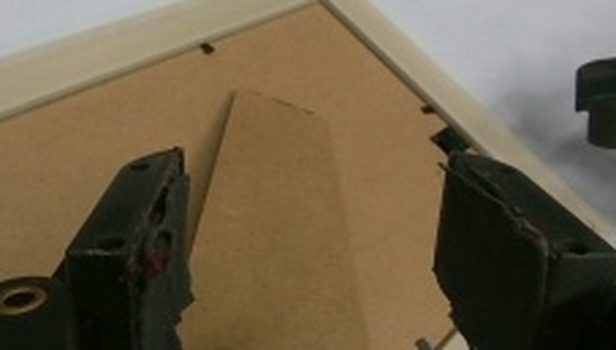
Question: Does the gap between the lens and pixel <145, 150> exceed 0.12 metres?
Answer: Yes

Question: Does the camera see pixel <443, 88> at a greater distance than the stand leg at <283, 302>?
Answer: Yes

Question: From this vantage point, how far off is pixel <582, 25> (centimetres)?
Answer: Approximately 43 centimetres.

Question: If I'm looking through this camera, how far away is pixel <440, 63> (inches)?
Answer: Depth: 13 inches.

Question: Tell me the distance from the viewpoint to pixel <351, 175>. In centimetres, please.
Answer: Approximately 24 centimetres.

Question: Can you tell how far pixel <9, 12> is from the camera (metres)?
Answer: Its depth is about 0.24 metres.

